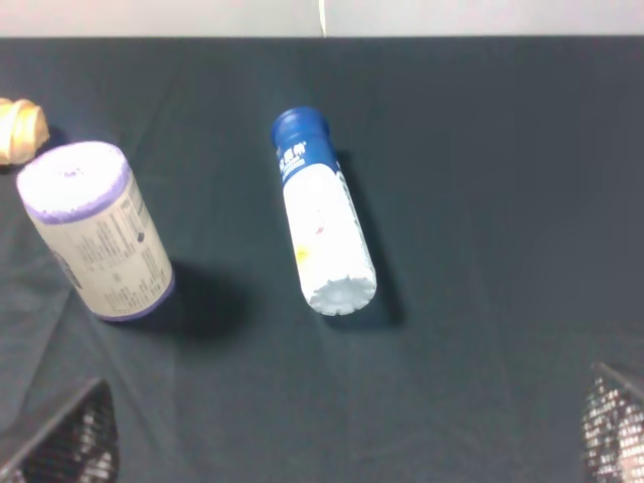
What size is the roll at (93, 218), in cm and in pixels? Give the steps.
True size: about 12.7 cm
Edge pixels: (58, 148), (142, 316)
Size in pixels = sqrt((142 - 58)^2 + (316 - 148)^2) = 188 px
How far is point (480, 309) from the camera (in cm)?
42.0
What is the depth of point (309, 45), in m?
0.662
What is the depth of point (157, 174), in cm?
53.6
